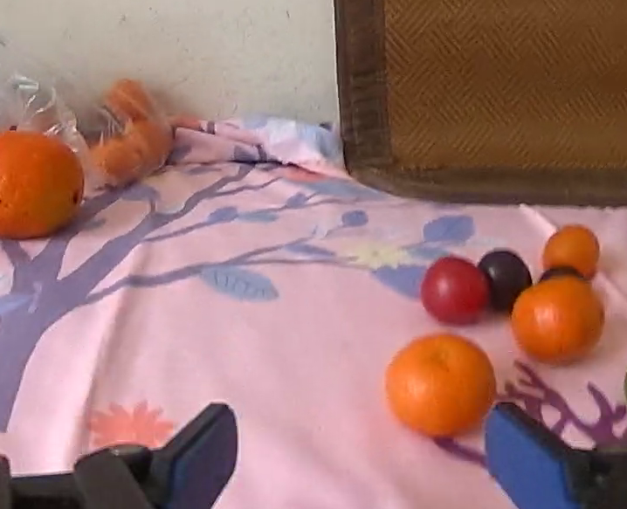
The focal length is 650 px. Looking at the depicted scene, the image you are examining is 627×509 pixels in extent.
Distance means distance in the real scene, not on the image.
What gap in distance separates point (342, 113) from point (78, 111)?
0.204m

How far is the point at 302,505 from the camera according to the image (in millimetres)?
192

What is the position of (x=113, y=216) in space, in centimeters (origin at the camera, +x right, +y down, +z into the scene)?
(-12.1, -2.3, 38.3)

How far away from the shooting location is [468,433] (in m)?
0.222

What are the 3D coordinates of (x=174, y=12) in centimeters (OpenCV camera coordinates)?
(-10.7, -18.2, 46.3)

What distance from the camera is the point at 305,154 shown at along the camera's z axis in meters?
0.468

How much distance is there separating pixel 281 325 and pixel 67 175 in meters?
0.163

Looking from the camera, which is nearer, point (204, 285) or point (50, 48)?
point (204, 285)

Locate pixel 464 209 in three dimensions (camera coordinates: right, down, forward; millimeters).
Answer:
(96, -29, 409)

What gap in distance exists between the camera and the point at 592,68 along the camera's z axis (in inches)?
18.30

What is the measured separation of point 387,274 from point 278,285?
2.20 inches

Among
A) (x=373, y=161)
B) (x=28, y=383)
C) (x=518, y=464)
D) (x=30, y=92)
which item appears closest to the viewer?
(x=518, y=464)

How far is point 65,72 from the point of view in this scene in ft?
1.573

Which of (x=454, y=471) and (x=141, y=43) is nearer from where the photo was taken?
(x=454, y=471)

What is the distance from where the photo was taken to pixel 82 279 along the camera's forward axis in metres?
0.308

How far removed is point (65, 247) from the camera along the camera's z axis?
0.341m

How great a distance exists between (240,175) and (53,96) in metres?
0.148

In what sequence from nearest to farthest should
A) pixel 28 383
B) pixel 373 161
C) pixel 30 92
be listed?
1. pixel 28 383
2. pixel 30 92
3. pixel 373 161

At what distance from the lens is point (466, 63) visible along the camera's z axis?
0.469 metres

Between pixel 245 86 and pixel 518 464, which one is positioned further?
pixel 245 86

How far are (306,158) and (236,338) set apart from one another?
0.734ft

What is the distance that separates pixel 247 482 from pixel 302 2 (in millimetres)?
370

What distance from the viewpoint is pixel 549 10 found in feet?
1.462
